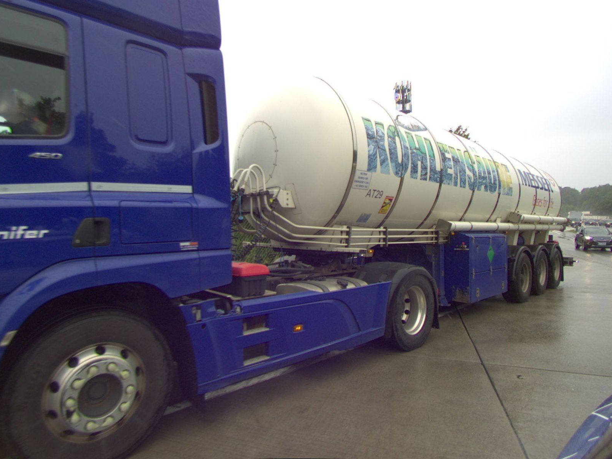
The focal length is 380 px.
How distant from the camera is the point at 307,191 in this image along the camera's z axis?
4.28 metres

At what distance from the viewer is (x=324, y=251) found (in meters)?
4.70

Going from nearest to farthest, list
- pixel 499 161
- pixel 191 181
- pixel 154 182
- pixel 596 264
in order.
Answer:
1. pixel 154 182
2. pixel 191 181
3. pixel 499 161
4. pixel 596 264

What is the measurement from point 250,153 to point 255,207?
69cm

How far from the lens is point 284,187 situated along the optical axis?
14.4 feet

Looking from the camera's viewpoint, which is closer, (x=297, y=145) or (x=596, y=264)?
(x=297, y=145)

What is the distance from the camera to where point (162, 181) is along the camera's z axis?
8.45 feet

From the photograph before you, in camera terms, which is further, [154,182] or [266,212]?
[266,212]

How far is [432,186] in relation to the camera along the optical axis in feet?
18.2

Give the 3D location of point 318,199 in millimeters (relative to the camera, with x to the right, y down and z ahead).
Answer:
(135, -325, 4280)

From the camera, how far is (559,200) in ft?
34.2

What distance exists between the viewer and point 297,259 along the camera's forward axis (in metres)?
5.49

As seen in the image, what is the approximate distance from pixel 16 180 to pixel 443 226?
18.1 feet

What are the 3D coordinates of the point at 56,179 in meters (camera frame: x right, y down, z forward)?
(-1.43, -0.27, 2.15)

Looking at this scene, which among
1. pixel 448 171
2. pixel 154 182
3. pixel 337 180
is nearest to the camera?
pixel 154 182

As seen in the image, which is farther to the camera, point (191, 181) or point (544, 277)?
point (544, 277)

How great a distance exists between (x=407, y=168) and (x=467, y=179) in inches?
73.4

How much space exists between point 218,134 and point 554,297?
8.40 m

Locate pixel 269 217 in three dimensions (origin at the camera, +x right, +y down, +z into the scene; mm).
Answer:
(-416, -136, 4324)

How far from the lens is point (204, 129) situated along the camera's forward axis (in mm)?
2892

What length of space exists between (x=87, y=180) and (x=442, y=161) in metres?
4.83

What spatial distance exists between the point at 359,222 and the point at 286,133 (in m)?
1.47

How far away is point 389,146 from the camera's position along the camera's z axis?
4.73 metres
